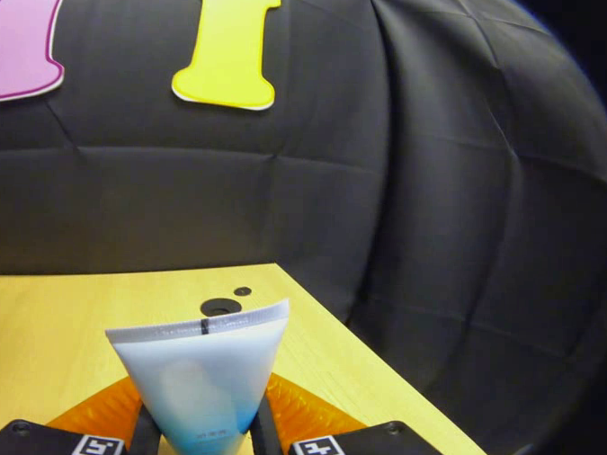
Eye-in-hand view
Checking: how far is the pale tube at (200, 374) from the spot at (91, 245)?
Answer:
409 mm.
Could you check if the spot at (303, 225) is closer to the camera than 200 mm?
Answer:
No.
Between the spot at (174, 388) and the spot at (216, 65), what's closest to the camera?
Answer:
The spot at (174, 388).
